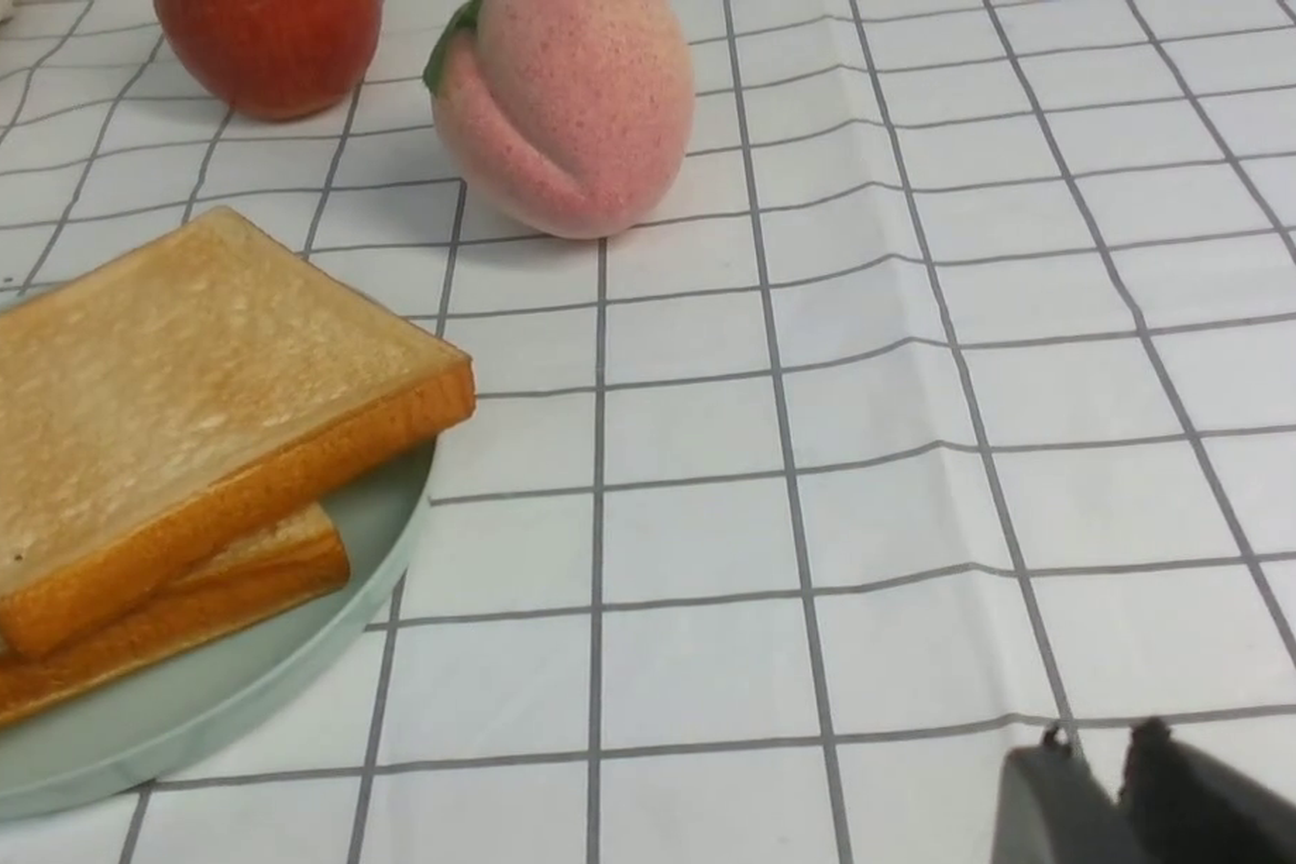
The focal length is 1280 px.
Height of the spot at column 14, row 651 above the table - 3.0 cm.
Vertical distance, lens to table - 21.5 cm.
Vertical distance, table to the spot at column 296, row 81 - 1.8 cm.
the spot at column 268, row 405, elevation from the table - 4.0 cm.
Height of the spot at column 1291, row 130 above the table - 0.0 cm.
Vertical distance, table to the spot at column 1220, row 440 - 0.0 cm.
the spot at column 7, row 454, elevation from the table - 4.3 cm.
